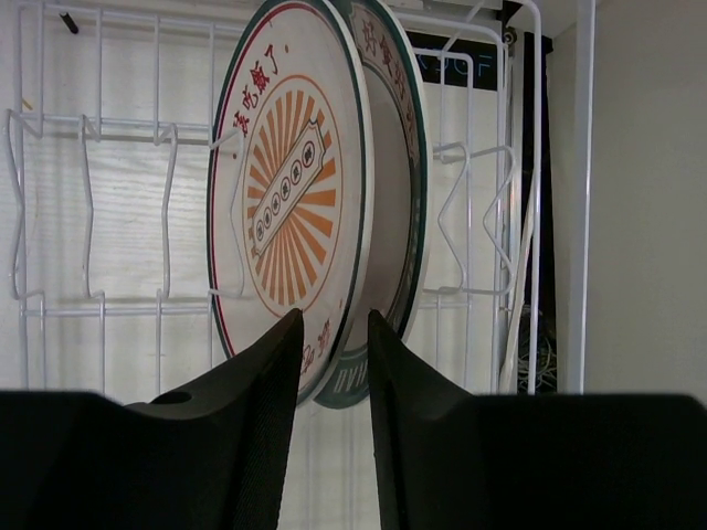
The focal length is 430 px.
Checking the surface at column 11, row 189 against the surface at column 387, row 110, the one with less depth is the surface at column 387, row 110.
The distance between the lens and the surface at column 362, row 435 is 31.3 centimetres.
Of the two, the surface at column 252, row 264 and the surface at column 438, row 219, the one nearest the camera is the surface at column 252, row 264.
